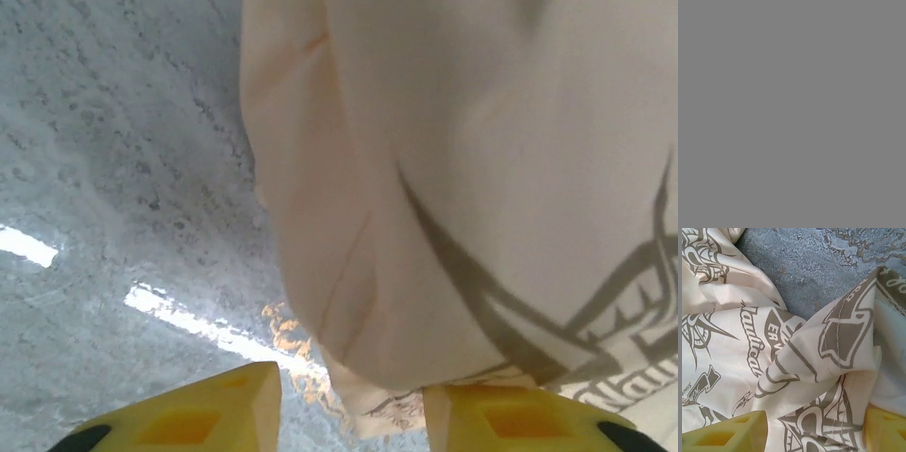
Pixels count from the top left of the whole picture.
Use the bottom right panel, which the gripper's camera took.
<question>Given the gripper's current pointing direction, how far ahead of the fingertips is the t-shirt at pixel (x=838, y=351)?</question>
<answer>0.7cm</answer>
